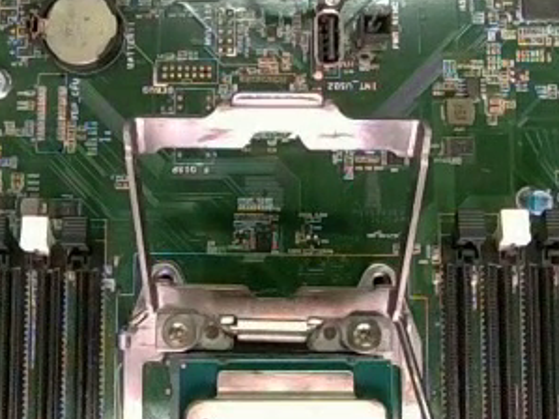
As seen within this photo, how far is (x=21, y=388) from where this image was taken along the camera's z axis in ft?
0.63

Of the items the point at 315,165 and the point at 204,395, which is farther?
the point at 315,165

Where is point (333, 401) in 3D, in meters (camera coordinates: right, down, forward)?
(0.011, 0.038, 0.154)

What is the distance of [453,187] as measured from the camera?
0.640ft

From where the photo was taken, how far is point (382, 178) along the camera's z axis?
0.640 ft

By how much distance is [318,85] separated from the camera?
0.20 meters

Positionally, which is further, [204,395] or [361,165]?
[361,165]

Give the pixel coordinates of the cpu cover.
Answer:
(272, 116)

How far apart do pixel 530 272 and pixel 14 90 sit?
0.468ft

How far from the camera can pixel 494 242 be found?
18.5 cm

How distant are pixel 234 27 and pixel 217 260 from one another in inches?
2.46

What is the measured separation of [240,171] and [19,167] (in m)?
0.06

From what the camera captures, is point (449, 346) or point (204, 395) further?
point (449, 346)

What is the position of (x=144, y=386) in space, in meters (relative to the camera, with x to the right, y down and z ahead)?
(-0.035, 0.045, 0.193)

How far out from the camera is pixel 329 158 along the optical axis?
0.637 ft

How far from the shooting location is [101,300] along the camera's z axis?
0.19m

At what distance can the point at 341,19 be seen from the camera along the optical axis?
0.20m

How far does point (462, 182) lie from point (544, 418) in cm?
6.1
